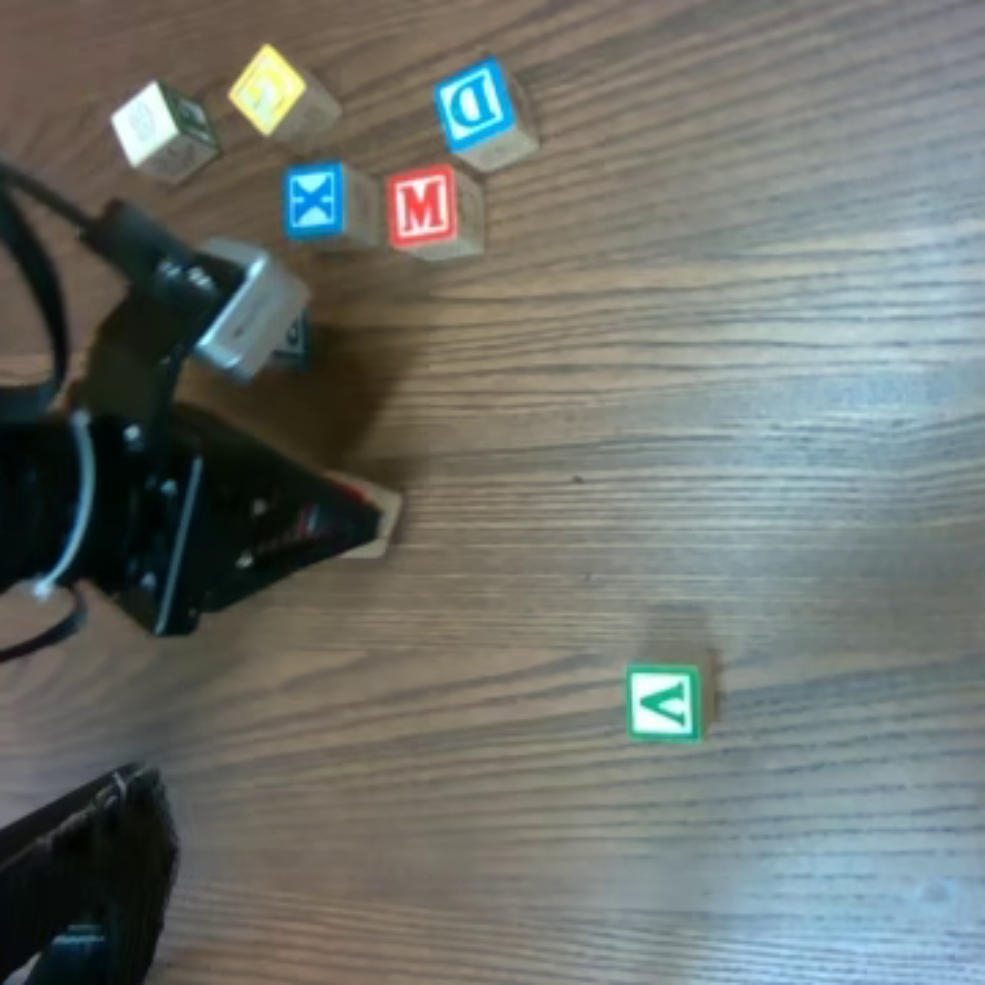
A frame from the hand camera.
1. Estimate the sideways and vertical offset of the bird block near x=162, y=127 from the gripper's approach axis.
Left: 20.2 cm / up: 5.4 cm.
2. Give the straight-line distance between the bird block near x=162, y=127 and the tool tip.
42.0 cm.
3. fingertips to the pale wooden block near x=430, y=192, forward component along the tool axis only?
31.0 cm.
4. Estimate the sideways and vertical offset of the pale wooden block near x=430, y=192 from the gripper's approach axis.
Left: 7.0 cm / up: 3.0 cm.
